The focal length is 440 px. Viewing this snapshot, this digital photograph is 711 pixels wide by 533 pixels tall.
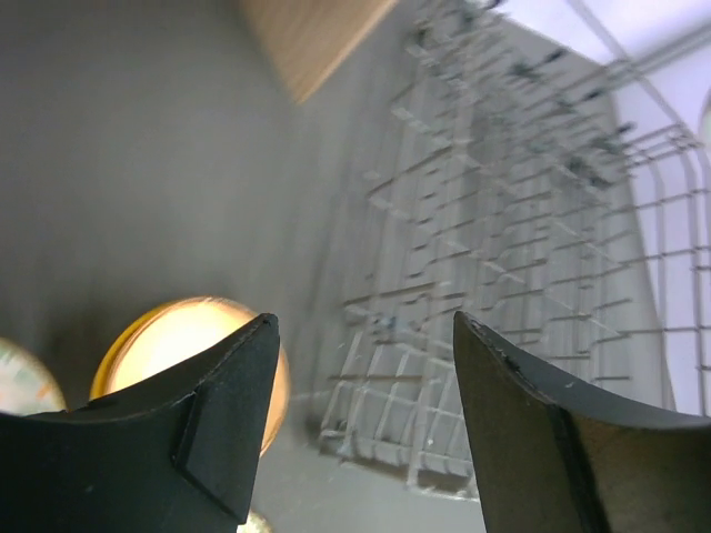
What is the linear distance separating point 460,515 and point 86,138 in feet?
1.603

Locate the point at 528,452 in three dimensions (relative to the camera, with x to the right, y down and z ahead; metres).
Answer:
(0.031, 0.034, 0.080)

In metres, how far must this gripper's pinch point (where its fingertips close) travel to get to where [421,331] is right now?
0.324

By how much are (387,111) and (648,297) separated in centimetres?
58.6

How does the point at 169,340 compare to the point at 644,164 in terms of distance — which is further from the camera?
the point at 644,164

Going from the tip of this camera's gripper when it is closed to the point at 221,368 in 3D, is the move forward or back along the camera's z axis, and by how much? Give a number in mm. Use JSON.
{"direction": "back", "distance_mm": 52}

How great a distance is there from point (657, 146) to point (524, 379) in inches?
35.64

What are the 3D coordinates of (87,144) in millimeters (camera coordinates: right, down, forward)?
(-205, -92, 322)

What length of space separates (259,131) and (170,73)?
86 mm

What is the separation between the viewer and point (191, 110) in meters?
0.370

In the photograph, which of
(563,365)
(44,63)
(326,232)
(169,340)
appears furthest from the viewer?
(563,365)

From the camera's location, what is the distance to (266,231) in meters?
0.388

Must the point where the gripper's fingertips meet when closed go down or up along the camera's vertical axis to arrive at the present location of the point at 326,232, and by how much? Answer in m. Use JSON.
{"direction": "up", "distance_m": 0.052}

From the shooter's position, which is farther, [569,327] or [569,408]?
[569,327]

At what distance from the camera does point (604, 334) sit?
2.122 ft

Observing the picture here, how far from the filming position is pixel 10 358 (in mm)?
231

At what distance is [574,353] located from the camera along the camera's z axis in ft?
1.965

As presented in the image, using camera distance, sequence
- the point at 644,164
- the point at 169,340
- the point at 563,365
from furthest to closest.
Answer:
the point at 644,164 → the point at 563,365 → the point at 169,340

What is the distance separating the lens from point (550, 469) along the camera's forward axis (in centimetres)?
7.0

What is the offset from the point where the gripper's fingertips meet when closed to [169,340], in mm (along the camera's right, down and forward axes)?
(-118, 26, 115)

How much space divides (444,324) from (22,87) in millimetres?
423

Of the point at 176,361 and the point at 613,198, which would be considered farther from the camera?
the point at 613,198

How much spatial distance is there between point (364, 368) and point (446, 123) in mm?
320

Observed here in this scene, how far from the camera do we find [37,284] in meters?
0.290

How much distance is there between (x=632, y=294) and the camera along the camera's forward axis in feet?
2.371

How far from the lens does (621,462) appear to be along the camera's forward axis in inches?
1.99

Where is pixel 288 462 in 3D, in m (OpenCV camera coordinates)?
(-0.061, 0.164, 0.361)
